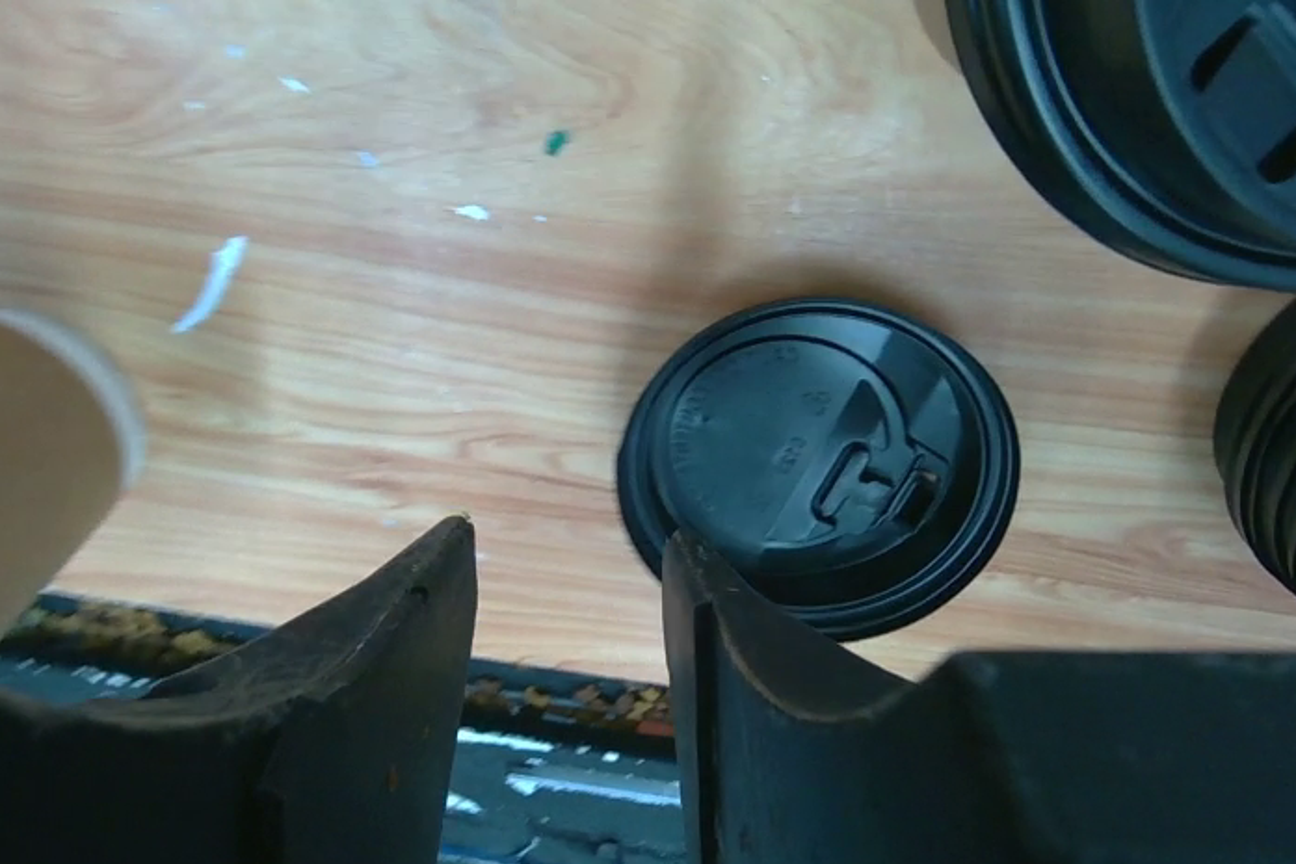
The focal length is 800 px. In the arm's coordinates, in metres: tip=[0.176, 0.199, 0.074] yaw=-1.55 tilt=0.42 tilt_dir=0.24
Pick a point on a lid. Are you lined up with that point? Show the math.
Lid: at (822, 435)
Going straight down, the gripper lands at: (601, 402)
Offset right in the image ≈ 0.056 m
Offset up in the image ≈ -0.005 m
Image right, in the arm's axes = (cos(yaw), sin(yaw)) = (cos(-1.55), sin(-1.55)) = (0.021, -1.000)
Image up, in the arm's axes = (-sin(yaw), cos(yaw)) = (1.000, 0.021)
Move = offset right * image right + offset up * image up = 0.056 * (0.021, -1.000) + (-0.005) * (1.000, 0.021) = (-0.004, -0.056) m
New position = tip + move = (0.176, 0.199) + (-0.004, -0.056) = (0.172, 0.143) m
Distance to move = sqrt((-0.004)^2 + (-0.056)^2) = 0.056 m
Lined up (within 0.02 m)? 0.056 >= 0.02, so no
